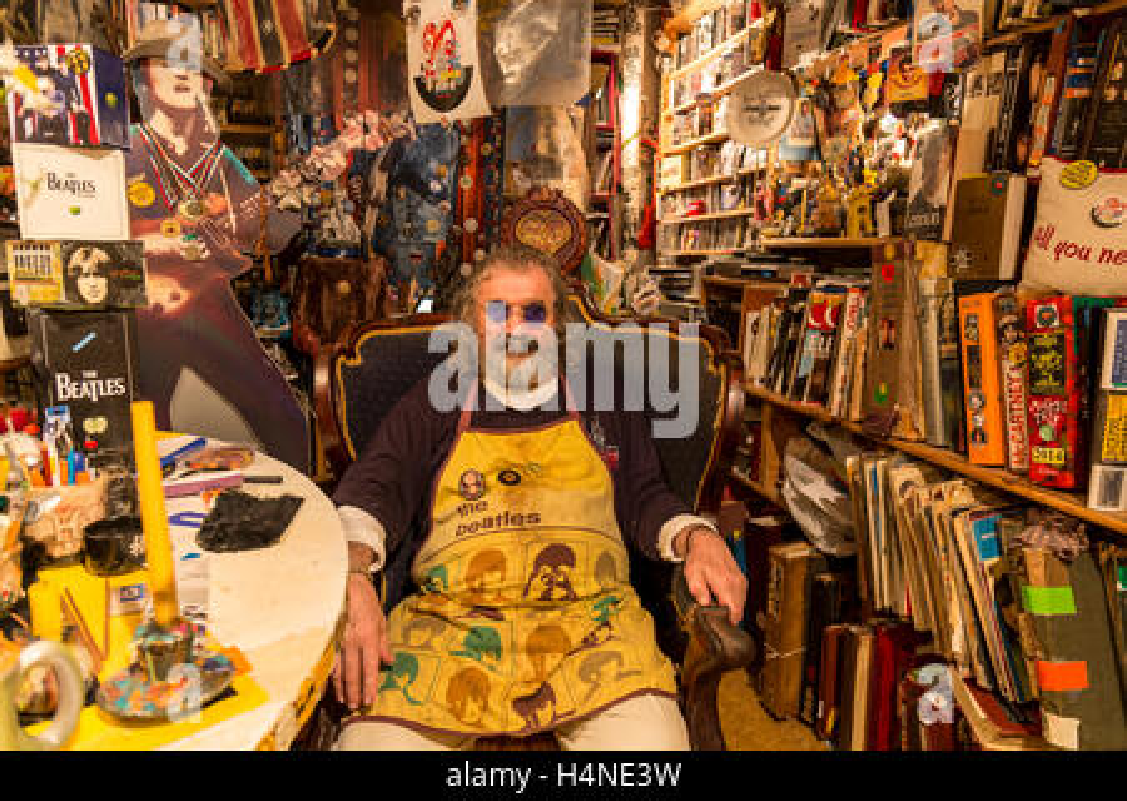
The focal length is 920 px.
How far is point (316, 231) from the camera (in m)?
2.750
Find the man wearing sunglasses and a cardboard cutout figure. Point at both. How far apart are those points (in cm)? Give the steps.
Man wearing sunglasses: at (529, 544), depth ~ 149.8 cm
Cardboard cutout figure: at (201, 256), depth ~ 223.0 cm
Difference across the image ~ 100.5 cm
Depth difference = 223.0 - 149.8 = 73.2 cm
Straight-line distance = sqrt(difference across the image**2 + depth difference**2) = sqrt(100.5**2 + 73.2**2) = 124.3 cm
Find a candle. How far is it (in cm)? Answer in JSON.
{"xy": [154, 516], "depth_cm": 86.3}
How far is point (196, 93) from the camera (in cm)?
215.2
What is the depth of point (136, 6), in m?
2.370
